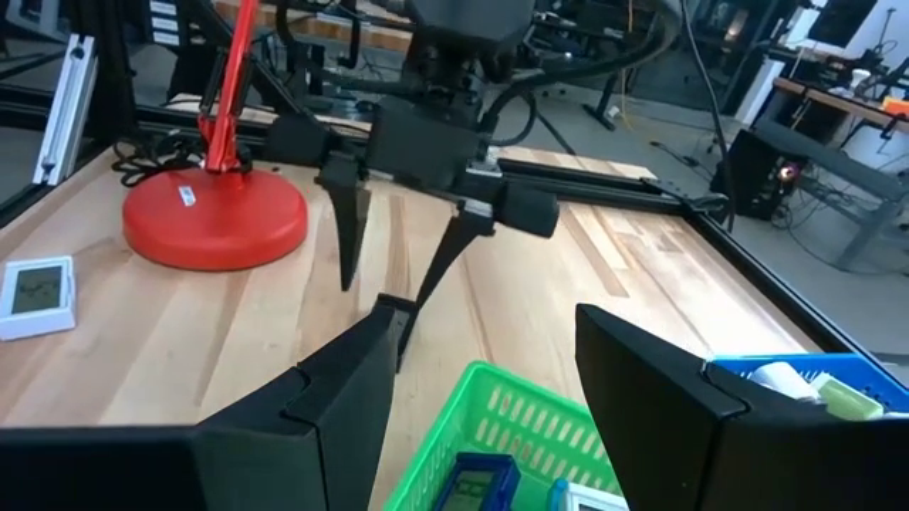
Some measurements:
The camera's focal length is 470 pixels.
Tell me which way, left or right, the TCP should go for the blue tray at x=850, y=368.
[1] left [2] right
[2] right
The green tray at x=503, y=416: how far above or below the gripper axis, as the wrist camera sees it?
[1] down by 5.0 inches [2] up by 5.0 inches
[1] down by 5.0 inches
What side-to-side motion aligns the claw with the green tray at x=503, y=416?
Right by 0.7 inches.
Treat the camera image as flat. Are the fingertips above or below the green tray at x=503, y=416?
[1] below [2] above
[2] above
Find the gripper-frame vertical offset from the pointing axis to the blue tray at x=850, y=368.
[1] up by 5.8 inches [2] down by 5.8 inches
[2] down by 5.8 inches
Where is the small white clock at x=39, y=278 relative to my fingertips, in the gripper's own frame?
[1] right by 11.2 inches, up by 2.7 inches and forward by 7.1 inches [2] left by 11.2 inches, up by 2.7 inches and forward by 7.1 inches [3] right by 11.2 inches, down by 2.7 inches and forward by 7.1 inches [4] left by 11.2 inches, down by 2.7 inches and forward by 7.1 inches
[4] left by 11.2 inches, down by 2.7 inches and forward by 7.1 inches
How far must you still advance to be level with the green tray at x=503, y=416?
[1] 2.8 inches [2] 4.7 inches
[2] 4.7 inches
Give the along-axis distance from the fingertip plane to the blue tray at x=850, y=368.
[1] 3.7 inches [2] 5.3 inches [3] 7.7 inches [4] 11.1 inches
[3] 7.7 inches
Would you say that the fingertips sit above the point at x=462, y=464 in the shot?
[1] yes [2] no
[1] yes
